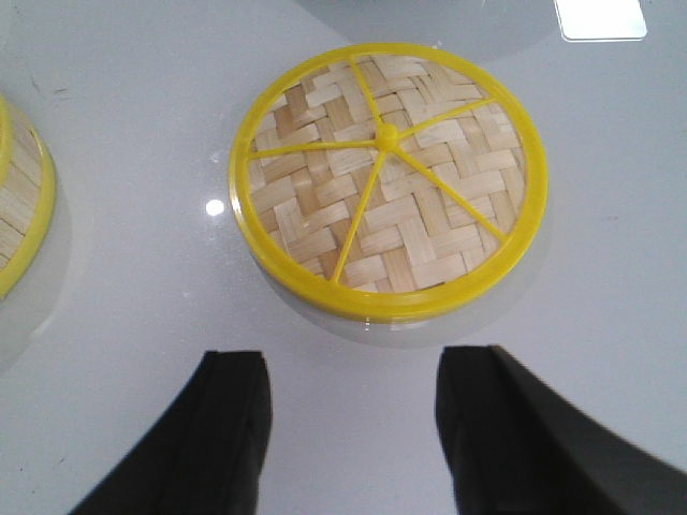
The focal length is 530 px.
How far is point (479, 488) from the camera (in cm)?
8.3
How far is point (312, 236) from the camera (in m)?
0.34
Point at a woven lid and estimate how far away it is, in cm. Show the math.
Location: (388, 168)
Edge pixels: (230, 182), (544, 182)
Size in the image = 544 - 230 = 314 px
Actual size: about 21.4 cm
Depth = focal length * actual size / size in the image = 530 * 21.4 / 314 = 36.1 cm
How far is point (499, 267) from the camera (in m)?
0.33
